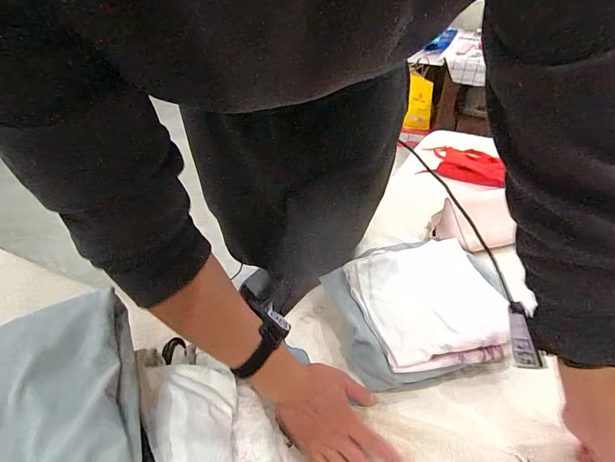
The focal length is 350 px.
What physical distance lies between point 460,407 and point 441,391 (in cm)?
3.2

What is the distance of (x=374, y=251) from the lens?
2.287ft

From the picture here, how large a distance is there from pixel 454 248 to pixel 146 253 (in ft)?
1.85

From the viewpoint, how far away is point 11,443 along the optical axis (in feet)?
0.95

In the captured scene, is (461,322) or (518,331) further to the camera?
(461,322)

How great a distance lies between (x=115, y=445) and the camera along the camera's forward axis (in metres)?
0.29

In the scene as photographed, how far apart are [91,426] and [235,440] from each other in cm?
15.8

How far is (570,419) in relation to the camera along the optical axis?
404 mm

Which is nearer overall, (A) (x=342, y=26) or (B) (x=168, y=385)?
(A) (x=342, y=26)

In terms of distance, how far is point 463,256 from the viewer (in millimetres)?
677

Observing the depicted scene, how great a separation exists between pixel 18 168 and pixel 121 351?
203 mm

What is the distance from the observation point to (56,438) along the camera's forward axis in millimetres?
291

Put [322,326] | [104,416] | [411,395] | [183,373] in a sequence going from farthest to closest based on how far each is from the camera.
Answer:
[322,326]
[411,395]
[183,373]
[104,416]

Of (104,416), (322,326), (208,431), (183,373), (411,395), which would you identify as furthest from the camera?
(322,326)

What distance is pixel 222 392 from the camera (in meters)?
0.43

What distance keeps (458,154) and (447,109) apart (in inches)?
31.04

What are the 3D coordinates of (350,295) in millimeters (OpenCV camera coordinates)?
(80, 120, 638)

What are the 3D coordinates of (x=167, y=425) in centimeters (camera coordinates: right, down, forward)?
(-14.4, 20.1, 35.5)

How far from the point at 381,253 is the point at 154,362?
17.35 inches

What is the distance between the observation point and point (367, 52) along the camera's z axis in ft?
1.10

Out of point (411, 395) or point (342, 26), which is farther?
point (411, 395)

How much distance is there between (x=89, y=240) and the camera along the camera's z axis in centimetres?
32.5

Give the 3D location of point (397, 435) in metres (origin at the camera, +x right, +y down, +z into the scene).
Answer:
(0.127, 0.287, 0.480)
